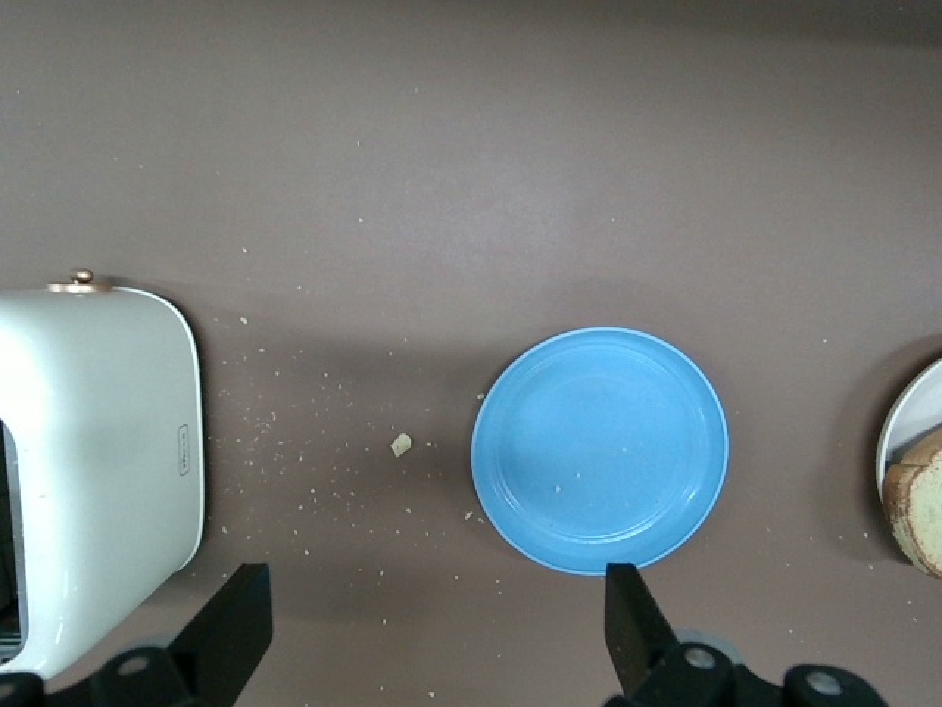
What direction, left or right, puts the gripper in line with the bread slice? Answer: Right.
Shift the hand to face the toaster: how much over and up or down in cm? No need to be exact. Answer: Shift 21 centimeters left and 4 centimeters up.
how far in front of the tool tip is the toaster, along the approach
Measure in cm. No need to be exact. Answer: 17 centimeters from the fingertips.
